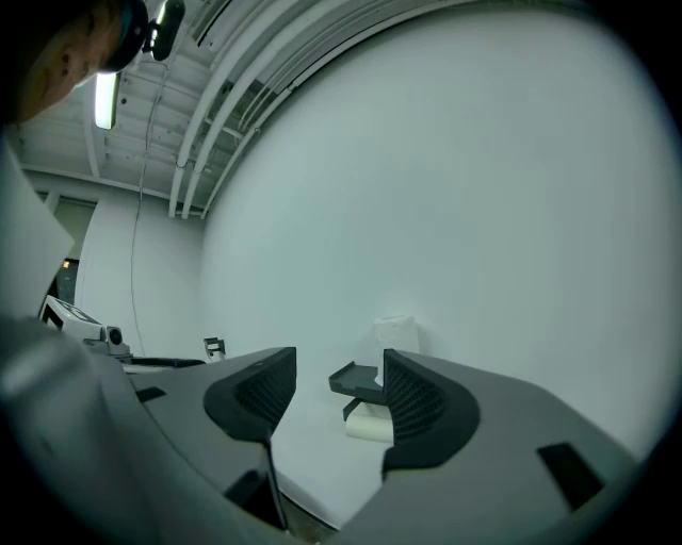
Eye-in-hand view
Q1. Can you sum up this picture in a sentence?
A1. My open grey and black gripper jaws are in front of a plain white wall, with a few small white and dark objects between and beyond them.

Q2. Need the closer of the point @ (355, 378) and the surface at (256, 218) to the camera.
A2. point @ (355, 378)

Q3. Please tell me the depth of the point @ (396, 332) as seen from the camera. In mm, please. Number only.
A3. 227

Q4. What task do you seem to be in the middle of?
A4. Possibly reaching for a small object; it isn't clear

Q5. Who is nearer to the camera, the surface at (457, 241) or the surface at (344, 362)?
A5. surface at (457, 241)

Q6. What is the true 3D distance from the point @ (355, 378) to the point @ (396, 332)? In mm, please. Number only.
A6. 117

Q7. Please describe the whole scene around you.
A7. A large white wall fills most of the view, with pipes and a lit light fixture on the ceiling at the upper left. In front of me, my gripper's two jaws are open, with a white block-like object, a dark angular piece and a pale rounded object near them. Part of a person seems to show at the top left corner, and there is some white and black equipment at the left.

